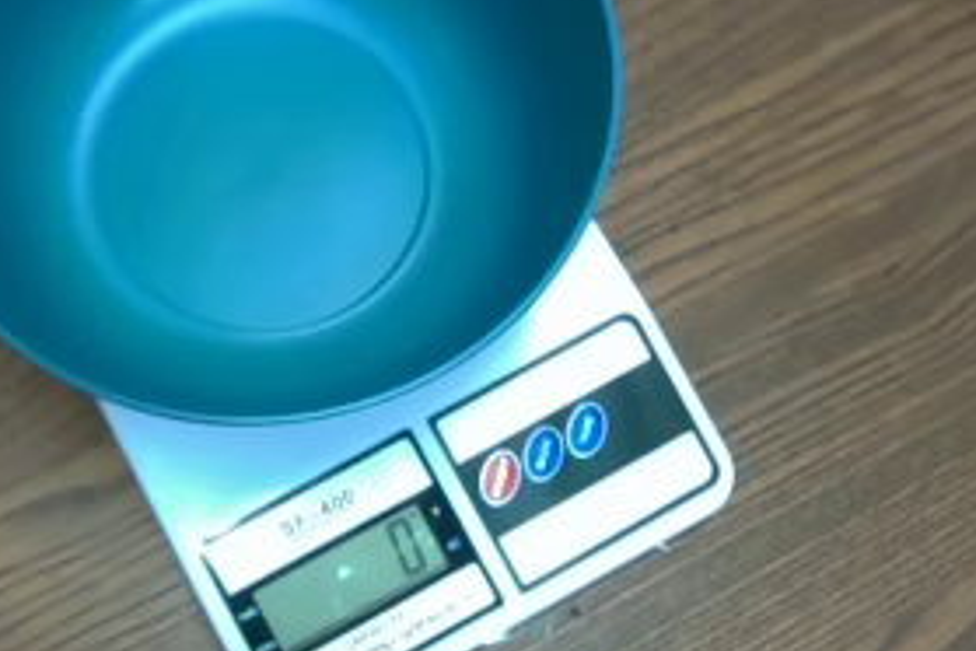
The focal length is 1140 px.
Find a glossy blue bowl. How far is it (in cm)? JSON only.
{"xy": [253, 68], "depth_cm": 32.9}
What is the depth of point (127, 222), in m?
0.32
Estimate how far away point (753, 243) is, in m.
0.36
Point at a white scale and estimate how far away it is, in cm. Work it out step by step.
Location: (393, 526)
Edge pixels: (189, 580), (665, 342)
Size in pixels = √((665 − 189)² + (580 − 342)²) = 532 px
True size ≈ 15.2 cm
Distance = focal length × true size ÷ size in pixels = 1140 × 15.2 ÷ 532 = 32.6 cm
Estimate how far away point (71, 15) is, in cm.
31.4
